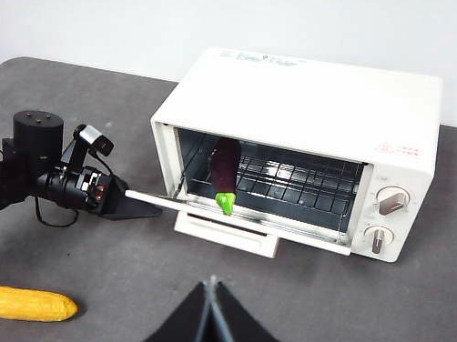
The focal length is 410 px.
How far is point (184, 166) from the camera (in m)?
0.633
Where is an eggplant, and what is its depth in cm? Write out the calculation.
Pixel: (224, 164)
Opposite edges: (211, 174), (236, 177)
Apparent size = sqrt((236 - 211)^2 + (177 - 174)^2) = 25 px
Actual size ≈ 3.6 cm
Distance from the camera = focal length * actual size / apparent size = 410 * 3.6 / 25 = 59.0 cm
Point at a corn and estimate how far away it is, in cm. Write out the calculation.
Pixel: (5, 302)
Opposite edges: (28, 319), (31, 290)
Apparent size = sqrt((31 - 28)^2 + (319 - 290)^2) = 29 px
Actual size ≈ 3.9 cm
Distance from the camera = focal length * actual size / apparent size = 410 * 3.9 / 29 = 55.1 cm
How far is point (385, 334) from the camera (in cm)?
54.1
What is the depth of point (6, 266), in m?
0.651
